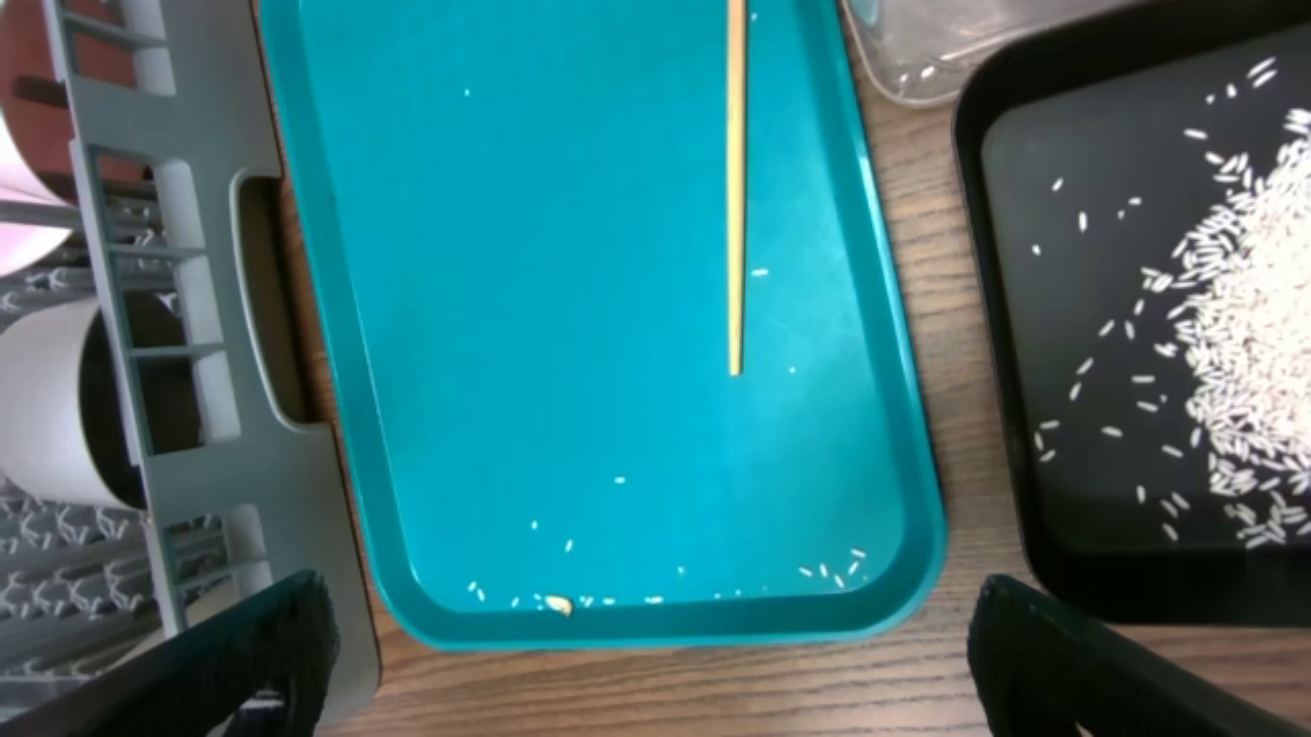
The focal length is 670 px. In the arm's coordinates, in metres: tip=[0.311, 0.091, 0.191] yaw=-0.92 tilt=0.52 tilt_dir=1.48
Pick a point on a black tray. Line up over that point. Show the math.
Black tray: at (1080, 103)
Spot straight below the gripper: (838, 414)
Offset right in the picture ≈ 0.081 m
Offset up in the picture ≈ 0.116 m
Picture right, in the arm's axes = (cos(yaw), sin(yaw)) = (cos(-0.92), sin(-0.92)) = (0.606, -0.796)
Picture up, in the arm's axes = (-sin(yaw), cos(yaw)) = (0.796, 0.606)
Move = offset right × picture right + offset up × picture up = 0.081 × (0.606, -0.796) + 0.116 × (0.796, 0.606) = (0.141, 0.006) m
Target = tip + move = (0.311, 0.091) + (0.141, 0.006) = (0.452, 0.097) m
Length of the move = √(0.141² + 0.006²) = 0.141 m
Lined up before moving (within 0.02 m)? 0.141 ≥ 0.02, so no
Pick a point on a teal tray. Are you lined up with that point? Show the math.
Teal tray: at (617, 480)
Spot straight below the gripper: (838, 414)
Offset right in the picture ≈ -0.101 m
Offset up in the picture ≈ -0.039 m
Picture right, in the arm's axes = (cos(yaw), sin(yaw)) = (cos(-0.92), sin(-0.92)) = (0.606, -0.796)
Picture up, in the arm's axes = (-sin(yaw), cos(yaw)) = (0.796, 0.606)
Move = offset right × picture right + offset up × picture up = -0.101 × (0.606, -0.796) + (-0.039) × (0.796, 0.606) = (-0.092, 0.057) m
Target = tip + move = (0.311, 0.091) + (-0.092, 0.057) = (0.219, 0.148) m
Length of the move = √((-0.092)² + 0.057²) = 0.108 m
Lined up (within 0.02 m)? 0.108 ≥ 0.02, so no
